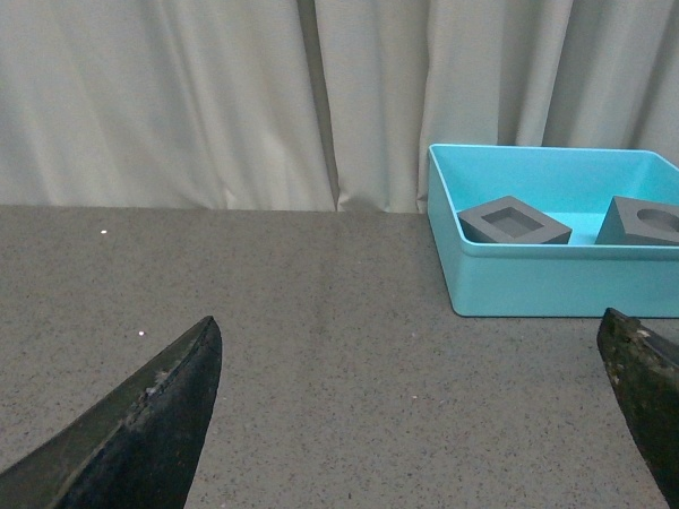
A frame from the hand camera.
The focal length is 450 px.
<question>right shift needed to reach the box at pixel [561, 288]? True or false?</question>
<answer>true</answer>
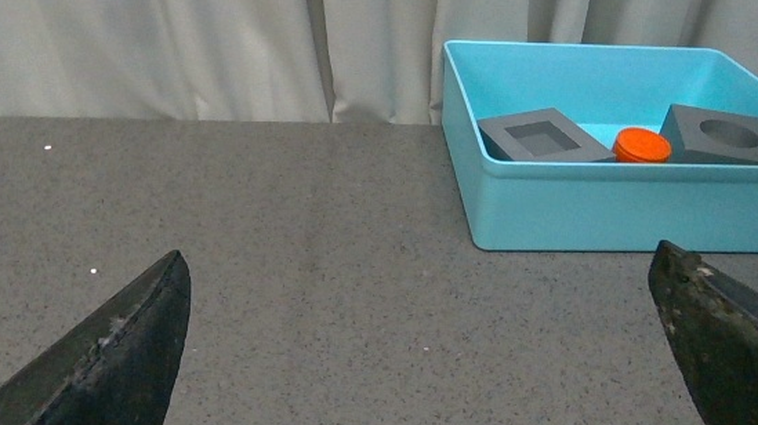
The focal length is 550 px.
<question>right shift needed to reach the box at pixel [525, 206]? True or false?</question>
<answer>true</answer>
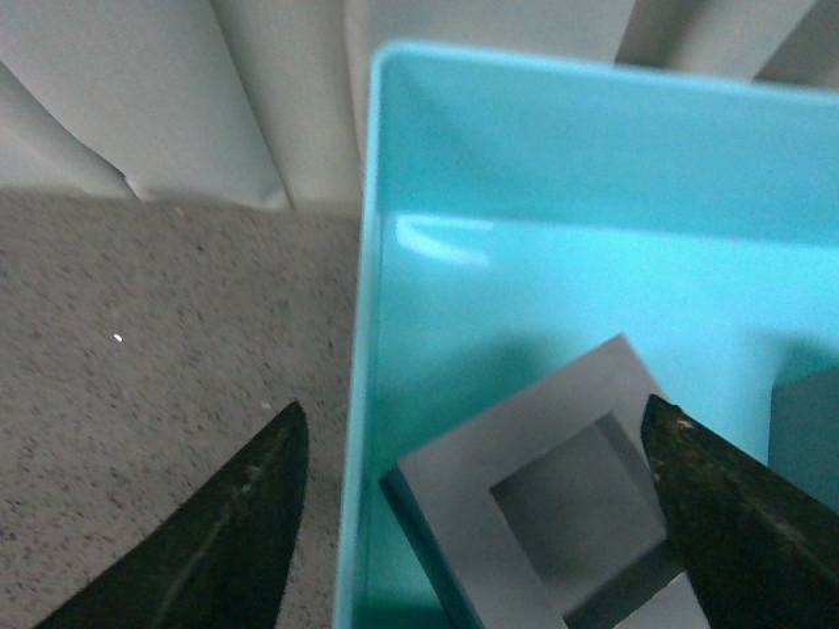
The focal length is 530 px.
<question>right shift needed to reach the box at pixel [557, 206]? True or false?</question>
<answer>true</answer>
